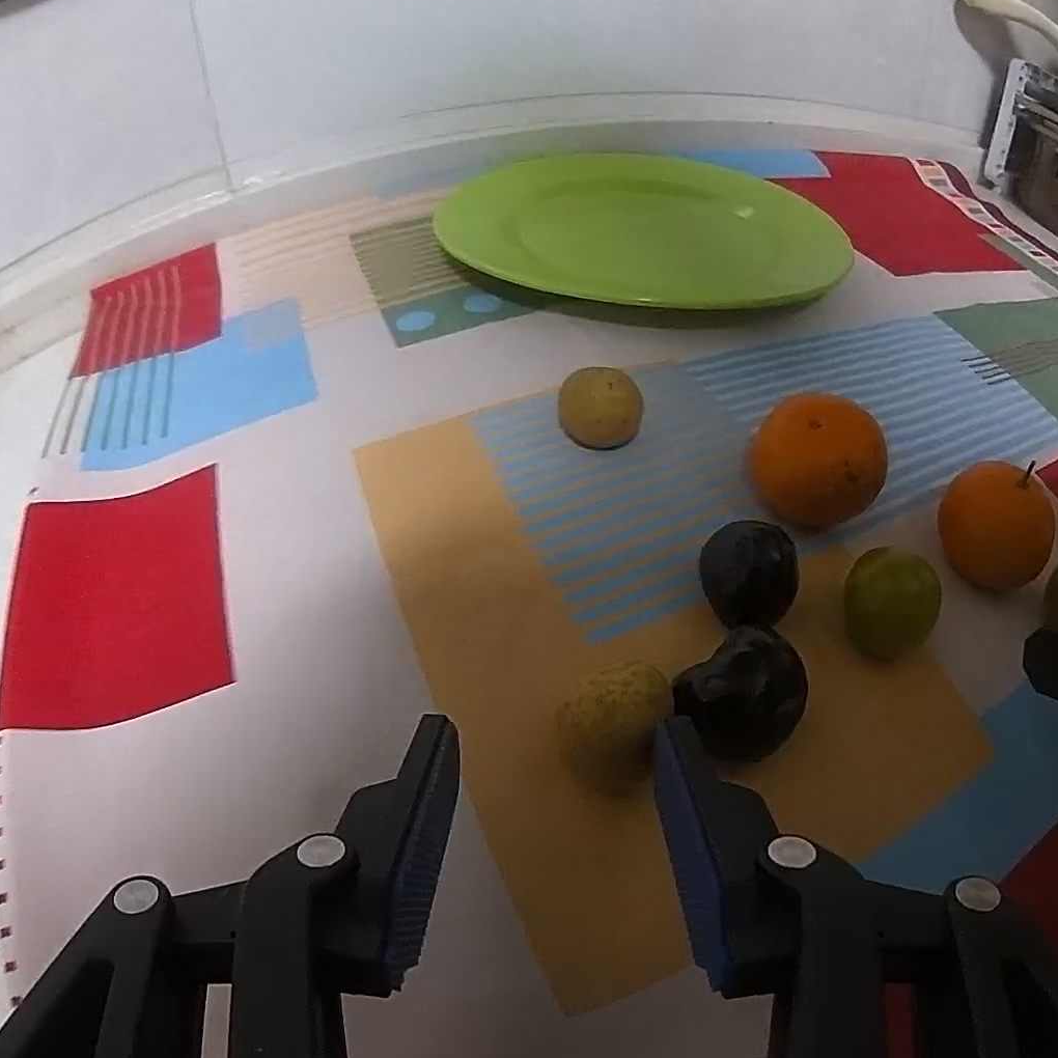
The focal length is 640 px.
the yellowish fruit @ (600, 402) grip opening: 2.7 cm
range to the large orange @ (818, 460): 16.0 cm
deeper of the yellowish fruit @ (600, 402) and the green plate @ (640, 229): The green plate
